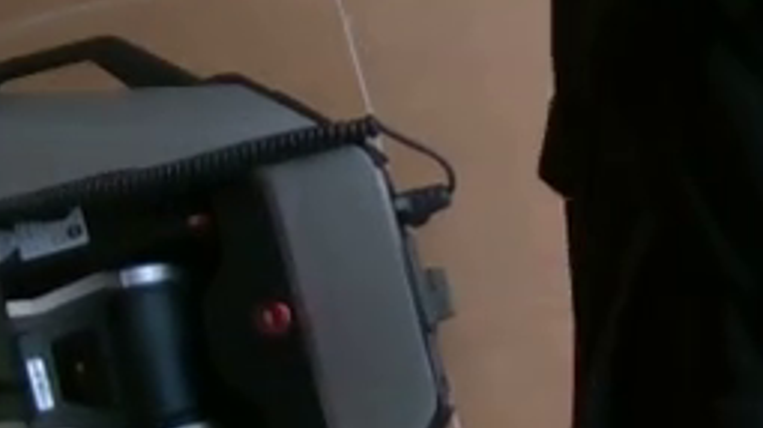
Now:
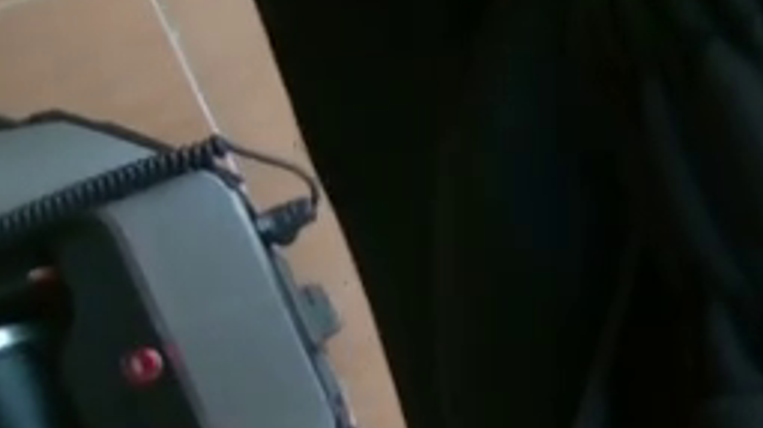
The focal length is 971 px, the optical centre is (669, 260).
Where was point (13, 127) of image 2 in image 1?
[198, 84]
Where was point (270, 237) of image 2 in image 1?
[405, 217]
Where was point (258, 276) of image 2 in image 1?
[389, 252]
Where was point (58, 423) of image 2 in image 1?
[191, 359]
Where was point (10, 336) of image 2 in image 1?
[161, 273]
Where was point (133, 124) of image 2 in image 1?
[300, 95]
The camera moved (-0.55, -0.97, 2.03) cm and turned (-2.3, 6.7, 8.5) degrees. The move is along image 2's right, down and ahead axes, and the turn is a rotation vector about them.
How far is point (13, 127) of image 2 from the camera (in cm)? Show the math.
In image 1: (198, 84)
Lens distortion: too large to triangulate
Depth by eye ~ 79.9 cm
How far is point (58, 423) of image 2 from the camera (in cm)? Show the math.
In image 1: (191, 359)
Lens distortion: too large to triangulate
Depth by eye ~ 81.3 cm
